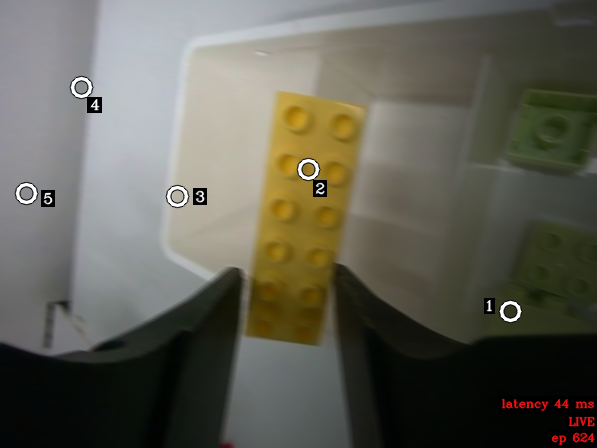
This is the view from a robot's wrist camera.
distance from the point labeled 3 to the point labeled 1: 20.4 cm.
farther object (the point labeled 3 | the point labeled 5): The point labeled 5.
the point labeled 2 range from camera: 13.1 cm.
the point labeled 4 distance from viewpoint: 60.4 cm.
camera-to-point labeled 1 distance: 16.9 cm.
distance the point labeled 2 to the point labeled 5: 64.4 cm.
